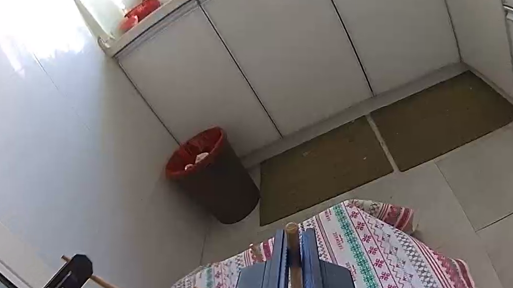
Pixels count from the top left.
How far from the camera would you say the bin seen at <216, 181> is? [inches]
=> Maybe 42 inches.
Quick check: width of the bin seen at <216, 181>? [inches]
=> About 9 inches, judging by the image.
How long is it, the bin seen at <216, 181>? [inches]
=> I make the bin seen at <216, 181> about 14 inches.
